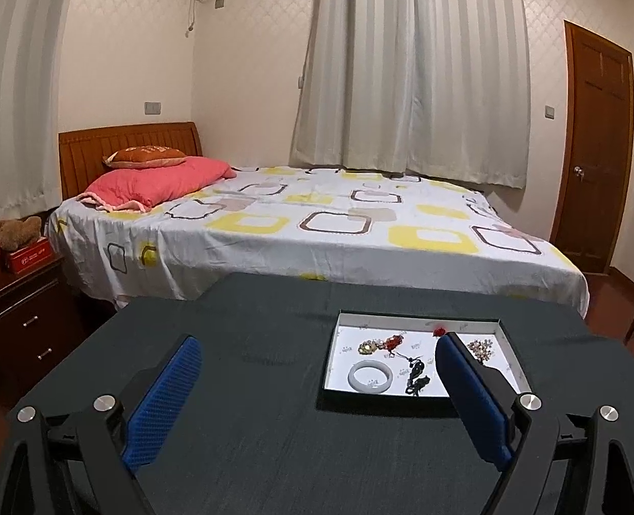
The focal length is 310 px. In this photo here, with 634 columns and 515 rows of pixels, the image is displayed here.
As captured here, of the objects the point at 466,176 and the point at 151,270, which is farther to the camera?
the point at 466,176

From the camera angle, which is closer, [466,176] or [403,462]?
[403,462]

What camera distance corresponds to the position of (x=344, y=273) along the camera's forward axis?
818mm

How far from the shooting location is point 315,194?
140.1 centimetres

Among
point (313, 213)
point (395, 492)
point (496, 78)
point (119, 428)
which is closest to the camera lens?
point (119, 428)

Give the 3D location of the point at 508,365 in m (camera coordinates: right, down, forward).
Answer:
(0.339, 0.193, 0.460)

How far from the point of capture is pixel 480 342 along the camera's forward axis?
1.722ft

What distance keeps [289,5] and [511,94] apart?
5.572 ft

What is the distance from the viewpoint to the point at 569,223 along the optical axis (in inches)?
74.17

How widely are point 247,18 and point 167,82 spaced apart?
781 millimetres

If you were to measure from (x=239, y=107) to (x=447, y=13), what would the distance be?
5.439ft

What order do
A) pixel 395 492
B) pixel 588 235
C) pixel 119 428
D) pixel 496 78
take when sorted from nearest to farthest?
pixel 119 428, pixel 395 492, pixel 496 78, pixel 588 235

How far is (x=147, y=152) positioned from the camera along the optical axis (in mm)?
1343

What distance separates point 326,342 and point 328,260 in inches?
12.34

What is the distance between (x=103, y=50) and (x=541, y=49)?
288.2 cm

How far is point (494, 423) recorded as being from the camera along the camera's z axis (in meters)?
0.066

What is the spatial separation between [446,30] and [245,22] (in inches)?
57.25

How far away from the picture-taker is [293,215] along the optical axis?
3.553ft

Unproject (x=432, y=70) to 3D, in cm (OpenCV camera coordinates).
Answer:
(74.8, -121.0, 167.7)

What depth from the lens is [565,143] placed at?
5.550ft

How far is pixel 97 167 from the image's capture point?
131.5cm

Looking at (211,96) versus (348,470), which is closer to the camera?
(348,470)

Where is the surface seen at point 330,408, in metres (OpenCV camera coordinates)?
(0.019, 0.212, 0.406)
